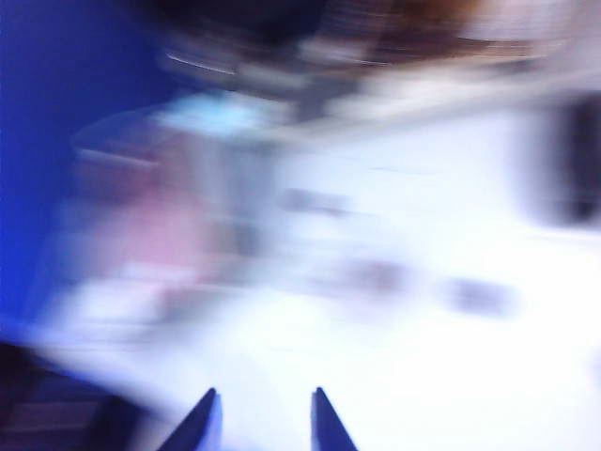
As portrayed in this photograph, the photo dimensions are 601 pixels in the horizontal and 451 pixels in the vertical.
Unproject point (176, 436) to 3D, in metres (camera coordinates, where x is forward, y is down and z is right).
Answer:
(0.079, 0.039, -0.024)

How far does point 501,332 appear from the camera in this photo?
0.318 m

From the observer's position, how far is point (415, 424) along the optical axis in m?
0.320

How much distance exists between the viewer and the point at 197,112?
581mm

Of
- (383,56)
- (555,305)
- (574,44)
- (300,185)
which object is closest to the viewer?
(555,305)

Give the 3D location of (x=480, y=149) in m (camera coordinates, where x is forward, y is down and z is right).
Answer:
(0.410, -0.071, 0.167)

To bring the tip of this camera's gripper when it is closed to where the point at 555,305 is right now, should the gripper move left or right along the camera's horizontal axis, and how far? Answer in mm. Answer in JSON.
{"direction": "right", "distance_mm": 187}

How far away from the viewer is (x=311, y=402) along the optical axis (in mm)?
375

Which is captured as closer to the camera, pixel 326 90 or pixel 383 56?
pixel 383 56

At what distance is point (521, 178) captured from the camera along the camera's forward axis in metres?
0.370

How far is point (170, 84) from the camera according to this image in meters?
0.687

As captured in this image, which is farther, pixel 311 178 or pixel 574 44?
pixel 311 178

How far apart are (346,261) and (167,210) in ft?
0.711

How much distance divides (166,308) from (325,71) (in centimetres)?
36.8

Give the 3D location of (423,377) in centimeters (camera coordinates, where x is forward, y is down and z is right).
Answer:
(33.3, 11.9, 9.1)

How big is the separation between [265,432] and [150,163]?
0.327 m

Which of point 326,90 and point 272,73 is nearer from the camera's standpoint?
point 326,90

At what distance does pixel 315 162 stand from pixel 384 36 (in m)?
0.163

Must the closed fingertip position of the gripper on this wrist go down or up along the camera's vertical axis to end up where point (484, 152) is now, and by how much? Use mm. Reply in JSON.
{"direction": "up", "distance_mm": 105}

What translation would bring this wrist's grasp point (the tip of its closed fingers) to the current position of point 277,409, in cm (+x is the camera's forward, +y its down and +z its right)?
(29.4, 13.1, -1.7)

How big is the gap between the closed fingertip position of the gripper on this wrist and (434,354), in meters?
0.273

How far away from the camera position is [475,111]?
43.6 cm

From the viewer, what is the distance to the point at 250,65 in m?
0.664

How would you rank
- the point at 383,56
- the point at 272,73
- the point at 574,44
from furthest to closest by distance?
the point at 272,73, the point at 383,56, the point at 574,44

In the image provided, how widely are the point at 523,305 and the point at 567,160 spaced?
0.128 metres

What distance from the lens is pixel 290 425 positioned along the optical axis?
1.231 ft

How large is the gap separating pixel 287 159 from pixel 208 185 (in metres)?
0.114
